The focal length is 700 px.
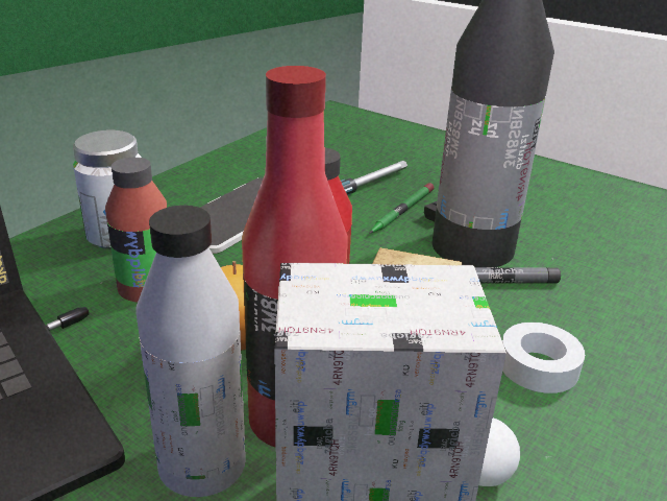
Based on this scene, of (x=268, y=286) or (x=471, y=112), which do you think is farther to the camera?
(x=471, y=112)

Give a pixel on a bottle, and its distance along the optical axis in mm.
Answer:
(131, 223), 530 mm

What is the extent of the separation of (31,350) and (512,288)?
389 millimetres

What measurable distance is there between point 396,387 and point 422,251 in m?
0.37

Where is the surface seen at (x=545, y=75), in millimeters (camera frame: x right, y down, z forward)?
(165, -136, 554)

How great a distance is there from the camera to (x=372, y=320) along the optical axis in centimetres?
30.2

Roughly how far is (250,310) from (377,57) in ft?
2.39

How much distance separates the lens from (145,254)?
546mm

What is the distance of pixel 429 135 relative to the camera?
0.90m

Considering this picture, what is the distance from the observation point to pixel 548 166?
828 mm

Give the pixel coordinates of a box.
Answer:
[383, 382]

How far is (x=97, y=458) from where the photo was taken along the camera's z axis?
0.41 meters

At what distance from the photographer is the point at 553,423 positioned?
470 millimetres

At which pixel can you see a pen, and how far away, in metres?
(402, 208), 0.709 metres

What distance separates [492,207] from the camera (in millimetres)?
599

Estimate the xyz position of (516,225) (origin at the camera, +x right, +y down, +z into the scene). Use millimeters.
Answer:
(161, -22, 623)

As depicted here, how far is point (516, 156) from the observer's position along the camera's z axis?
0.58 m

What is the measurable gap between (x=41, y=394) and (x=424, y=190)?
0.44 m
